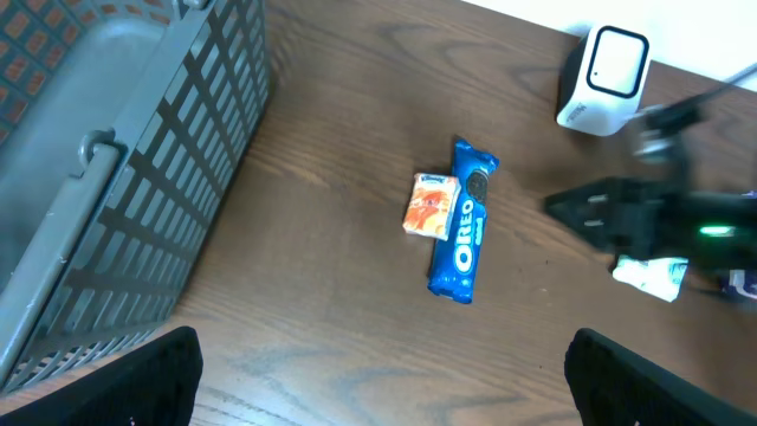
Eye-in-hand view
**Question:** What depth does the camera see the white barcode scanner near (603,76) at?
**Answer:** 48.4 cm

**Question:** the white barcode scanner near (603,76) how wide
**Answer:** 10.6 cm

